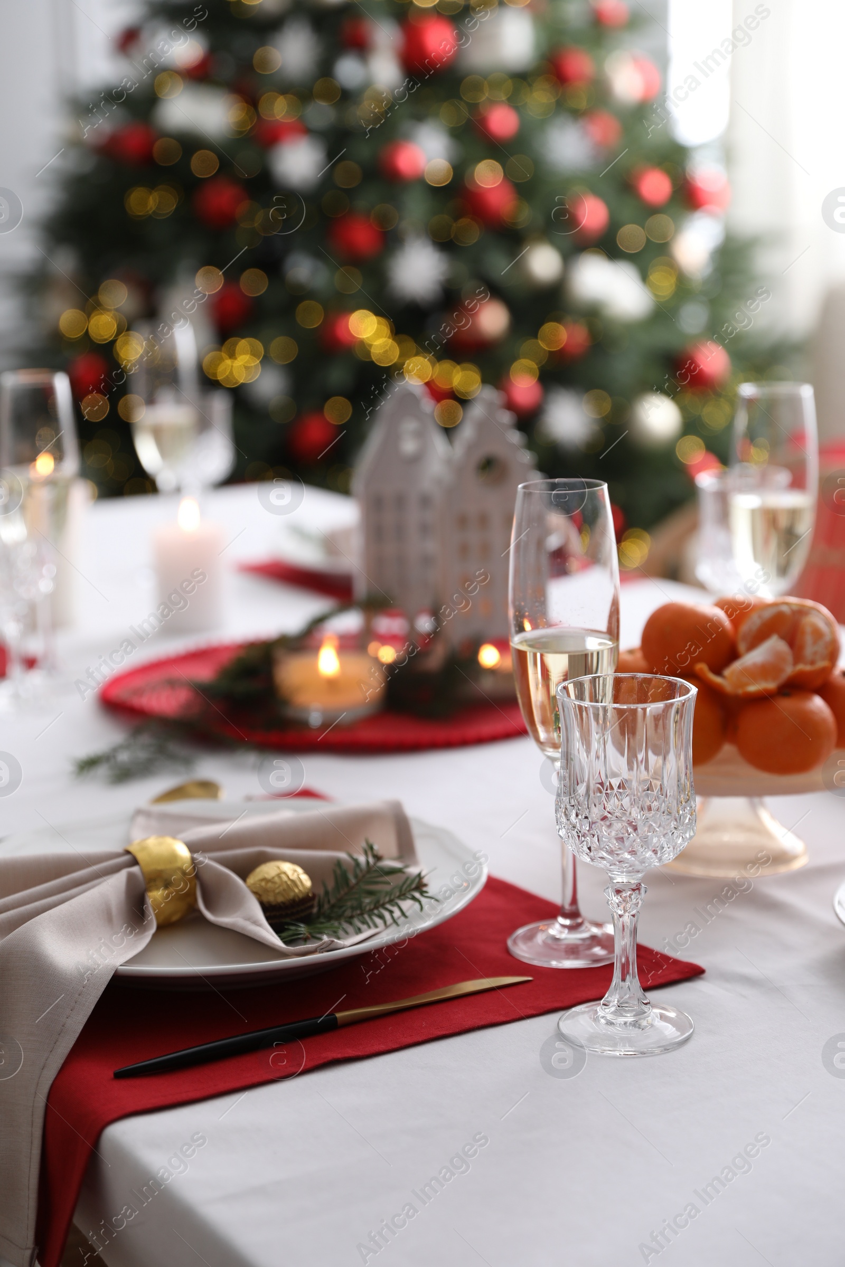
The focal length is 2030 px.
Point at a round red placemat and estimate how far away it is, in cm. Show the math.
Pixel: (355, 738)
Edges: (100, 688), (522, 734)
Apparent size = √((522 - 100)² + (734 - 688)²) = 424 px
Physical size ≈ 27.1 cm
Depth = focal length × physical size / apparent size = 2030 × 27.1 / 424 = 129.7 cm
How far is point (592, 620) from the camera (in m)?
0.965
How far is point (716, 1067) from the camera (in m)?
0.847
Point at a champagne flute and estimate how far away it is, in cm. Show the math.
Pixel: (561, 654)
Edges: (561, 479), (561, 966)
Apparent size = 966 - 479 = 487 px
Physical size ≈ 23.2 cm
Depth = focal length × physical size / apparent size = 2030 × 23.2 / 487 = 96.7 cm
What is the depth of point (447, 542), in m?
1.342
